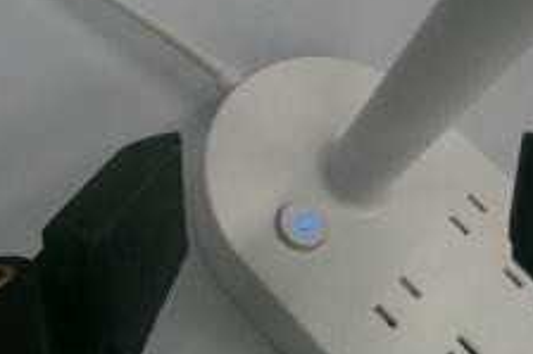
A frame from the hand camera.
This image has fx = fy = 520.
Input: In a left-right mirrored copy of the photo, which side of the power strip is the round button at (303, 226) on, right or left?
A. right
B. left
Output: A
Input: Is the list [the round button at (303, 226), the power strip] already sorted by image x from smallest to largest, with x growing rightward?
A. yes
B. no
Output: A
